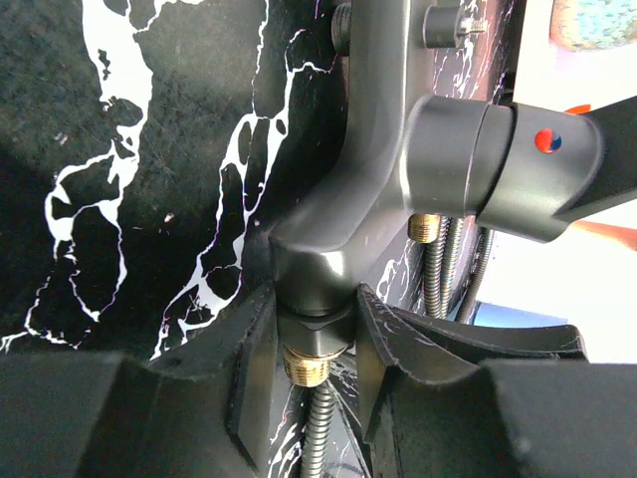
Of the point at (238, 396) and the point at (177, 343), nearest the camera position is the point at (238, 396).
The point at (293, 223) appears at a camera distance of 4.9 inches.
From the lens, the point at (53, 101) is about 3.3 inches away.
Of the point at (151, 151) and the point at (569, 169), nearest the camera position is the point at (151, 151).
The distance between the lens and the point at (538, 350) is 7.4 inches.
